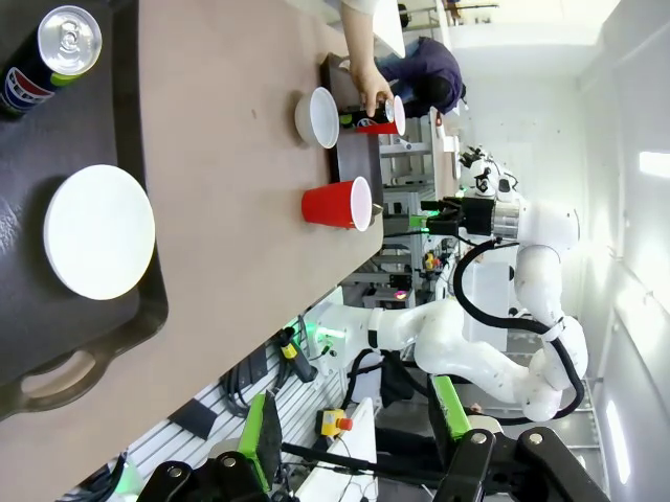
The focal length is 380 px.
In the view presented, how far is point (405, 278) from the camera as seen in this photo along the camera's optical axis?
9.892ft

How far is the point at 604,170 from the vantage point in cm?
342.0

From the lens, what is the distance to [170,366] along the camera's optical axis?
411 millimetres

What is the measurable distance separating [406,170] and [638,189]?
2.464m

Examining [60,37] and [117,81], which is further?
[117,81]

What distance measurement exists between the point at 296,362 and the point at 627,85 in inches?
156.18

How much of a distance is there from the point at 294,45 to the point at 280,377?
0.737m

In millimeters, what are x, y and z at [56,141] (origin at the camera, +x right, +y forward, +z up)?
(-253, 268, 105)

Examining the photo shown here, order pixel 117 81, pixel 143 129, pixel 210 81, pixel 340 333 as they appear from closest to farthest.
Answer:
pixel 117 81 → pixel 143 129 → pixel 210 81 → pixel 340 333

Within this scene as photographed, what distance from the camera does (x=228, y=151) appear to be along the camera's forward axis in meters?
0.500

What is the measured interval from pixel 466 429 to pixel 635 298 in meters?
3.827

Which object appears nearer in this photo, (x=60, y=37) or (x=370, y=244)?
(x=60, y=37)

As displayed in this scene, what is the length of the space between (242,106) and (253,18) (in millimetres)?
164

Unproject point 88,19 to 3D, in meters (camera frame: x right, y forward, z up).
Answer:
(-0.163, 0.178, 0.158)

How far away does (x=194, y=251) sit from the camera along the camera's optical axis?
17.70 inches

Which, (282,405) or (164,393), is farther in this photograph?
(282,405)

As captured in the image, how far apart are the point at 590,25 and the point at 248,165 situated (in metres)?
4.512

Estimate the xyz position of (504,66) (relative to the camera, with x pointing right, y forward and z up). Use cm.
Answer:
(197.6, 373.2, 222.0)

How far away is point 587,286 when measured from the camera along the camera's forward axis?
389.2 centimetres

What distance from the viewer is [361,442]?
1206mm

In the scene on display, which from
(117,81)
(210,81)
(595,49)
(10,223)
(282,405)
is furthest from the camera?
(595,49)

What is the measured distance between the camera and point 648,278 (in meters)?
2.517

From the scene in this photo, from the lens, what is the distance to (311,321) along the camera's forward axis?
3.321 feet
